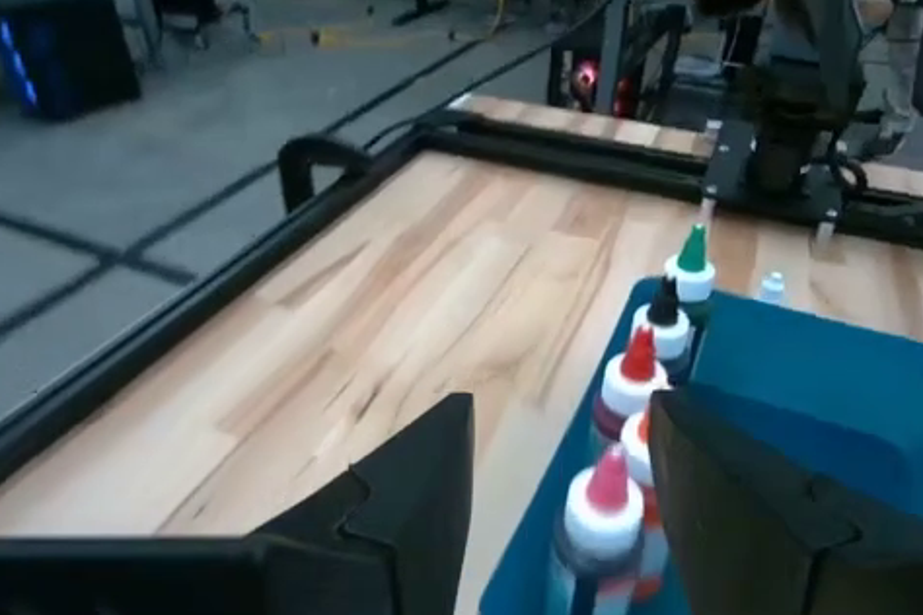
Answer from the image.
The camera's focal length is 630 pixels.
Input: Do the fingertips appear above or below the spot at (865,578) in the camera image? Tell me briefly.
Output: In the camera image, the fingertips are above the spot at (865,578).
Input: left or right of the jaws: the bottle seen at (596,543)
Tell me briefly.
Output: Hmm, right.
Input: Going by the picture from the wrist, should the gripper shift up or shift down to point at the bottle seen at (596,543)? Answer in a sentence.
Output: The answer is down.
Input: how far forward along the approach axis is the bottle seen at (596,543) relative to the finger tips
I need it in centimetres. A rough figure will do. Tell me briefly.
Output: Still 8 cm.
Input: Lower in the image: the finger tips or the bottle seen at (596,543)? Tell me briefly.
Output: The bottle seen at (596,543) is lower in the image.
